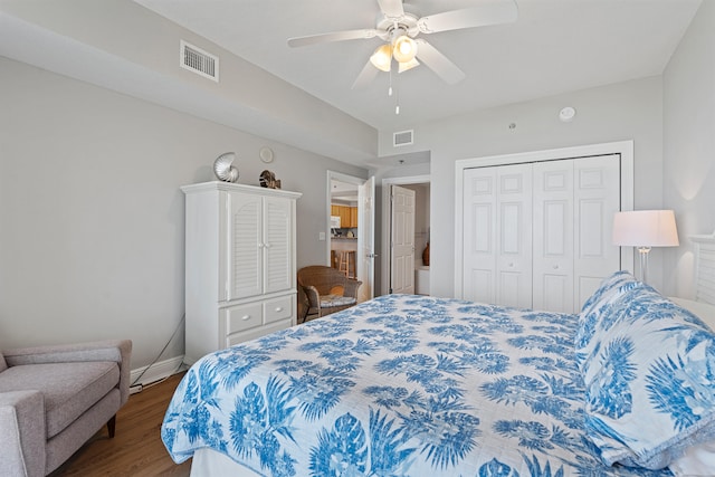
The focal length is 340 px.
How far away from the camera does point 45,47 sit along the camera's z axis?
6.63 feet

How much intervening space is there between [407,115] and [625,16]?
222cm

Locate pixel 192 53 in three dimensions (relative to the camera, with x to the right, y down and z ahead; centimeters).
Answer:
(-122, -137, 253)

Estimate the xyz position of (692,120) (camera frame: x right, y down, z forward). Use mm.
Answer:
(2250, -796, 2305)

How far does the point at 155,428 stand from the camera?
215cm

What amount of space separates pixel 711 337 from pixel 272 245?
9.94ft

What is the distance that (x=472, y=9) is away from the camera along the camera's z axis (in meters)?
1.71

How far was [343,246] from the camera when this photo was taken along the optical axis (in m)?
8.12

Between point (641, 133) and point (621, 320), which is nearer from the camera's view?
point (621, 320)

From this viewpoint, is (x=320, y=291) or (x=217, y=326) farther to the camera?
(x=320, y=291)

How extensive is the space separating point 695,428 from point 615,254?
3.11 m

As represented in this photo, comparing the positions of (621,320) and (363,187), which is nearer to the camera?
(621,320)

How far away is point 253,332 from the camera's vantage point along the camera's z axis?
3.13 meters

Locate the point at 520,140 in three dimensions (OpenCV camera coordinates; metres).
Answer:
(1.78, -1.08, 3.76)

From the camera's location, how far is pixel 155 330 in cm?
293

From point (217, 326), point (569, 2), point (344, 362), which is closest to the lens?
point (344, 362)

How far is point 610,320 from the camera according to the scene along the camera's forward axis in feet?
4.04

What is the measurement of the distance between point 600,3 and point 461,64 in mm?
998

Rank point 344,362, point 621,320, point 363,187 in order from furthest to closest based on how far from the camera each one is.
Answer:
point 363,187, point 344,362, point 621,320

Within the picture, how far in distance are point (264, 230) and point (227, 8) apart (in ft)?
5.70

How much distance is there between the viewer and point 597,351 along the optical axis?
1.10 m

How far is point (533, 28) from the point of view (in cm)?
242

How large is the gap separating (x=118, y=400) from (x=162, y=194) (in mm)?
1642
